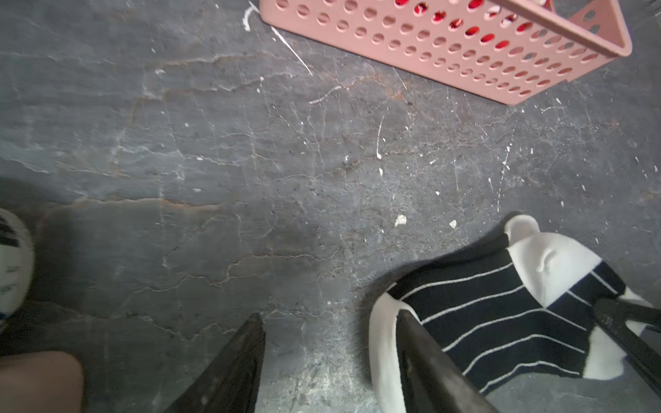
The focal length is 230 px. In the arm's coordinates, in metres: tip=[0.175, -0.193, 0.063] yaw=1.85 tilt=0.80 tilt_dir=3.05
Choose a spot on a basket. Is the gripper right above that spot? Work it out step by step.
Basket: pixel (499, 49)
Going straight down, the gripper lands at: (300, 306)
Gap right in the image ≈ 0.141 m
Gap up in the image ≈ 0.176 m
Image right, in the arm's axes = (cos(yaw), sin(yaw)) = (cos(1.85), sin(1.85)) = (-0.276, 0.961)
Image up, in the arm's axes = (-sin(yaw), cos(yaw)) = (-0.961, -0.276)
Move = gap right × image right + gap up × image up = 0.141 × (-0.276, 0.961) + 0.176 × (-0.961, -0.276) = (-0.208, 0.087) m
Goal = tip + move = (0.175, -0.193) + (-0.208, 0.087) = (-0.033, -0.106) m
Distance to move = √((-0.208)² + 0.087²) = 0.225 m
Lined up (within 0.02 m)? 0.225 ≥ 0.02, so no
